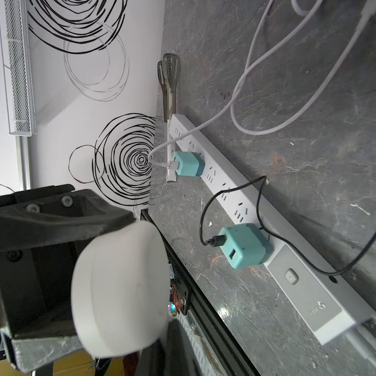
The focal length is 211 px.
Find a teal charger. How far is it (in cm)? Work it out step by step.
Position in the image: (245, 247)
Edges: (227, 259), (258, 229)
Size in the image = √((258 − 227)² + (259 − 229)²) = 43 px
True size ≈ 5.4 cm
Distance = focal length × true size / size in the image = 211 × 5.4 / 43 = 26.5 cm
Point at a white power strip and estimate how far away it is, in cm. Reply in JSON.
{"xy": [296, 276], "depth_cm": 21.9}
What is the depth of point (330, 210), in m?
0.224
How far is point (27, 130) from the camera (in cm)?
60.4
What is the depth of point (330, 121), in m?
0.227
